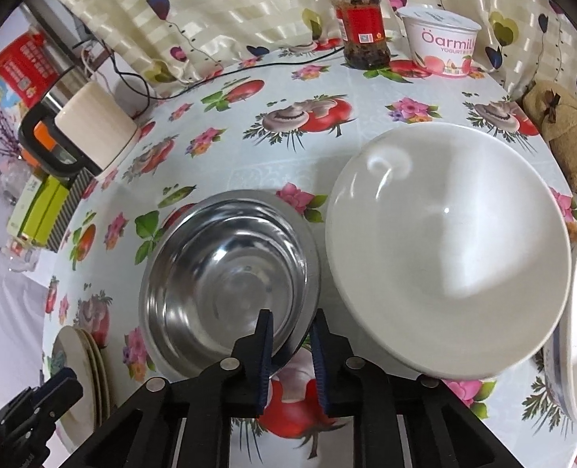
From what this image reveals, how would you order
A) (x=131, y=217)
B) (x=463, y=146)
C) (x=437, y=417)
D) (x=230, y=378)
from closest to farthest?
(x=437, y=417)
(x=230, y=378)
(x=463, y=146)
(x=131, y=217)

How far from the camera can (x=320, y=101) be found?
250mm

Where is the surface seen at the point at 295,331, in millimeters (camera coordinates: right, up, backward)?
(4, -47, -111)

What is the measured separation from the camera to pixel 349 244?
3.53 inches

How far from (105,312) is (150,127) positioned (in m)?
0.374

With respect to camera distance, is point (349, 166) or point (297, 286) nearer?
point (349, 166)

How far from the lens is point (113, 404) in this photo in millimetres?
153

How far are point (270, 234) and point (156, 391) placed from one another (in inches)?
4.52

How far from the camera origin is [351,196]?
0.096m

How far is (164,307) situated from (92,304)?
18.2cm

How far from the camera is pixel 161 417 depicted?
50mm

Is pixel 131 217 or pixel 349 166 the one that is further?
pixel 131 217

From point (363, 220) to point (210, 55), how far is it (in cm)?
48.6

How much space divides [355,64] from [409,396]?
14.01 inches

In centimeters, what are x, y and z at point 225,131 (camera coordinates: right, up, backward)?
(-7.7, 12.8, -27.6)

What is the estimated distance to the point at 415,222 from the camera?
0.109m

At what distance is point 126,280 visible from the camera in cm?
21.7

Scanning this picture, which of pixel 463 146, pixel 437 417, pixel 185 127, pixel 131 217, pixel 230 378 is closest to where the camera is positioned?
pixel 437 417

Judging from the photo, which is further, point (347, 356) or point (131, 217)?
point (131, 217)

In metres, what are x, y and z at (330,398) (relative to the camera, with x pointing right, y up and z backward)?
(0.013, -0.051, -0.063)

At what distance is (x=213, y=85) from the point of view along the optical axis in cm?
39.3

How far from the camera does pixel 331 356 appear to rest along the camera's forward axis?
0.269 feet

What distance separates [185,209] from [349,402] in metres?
0.224
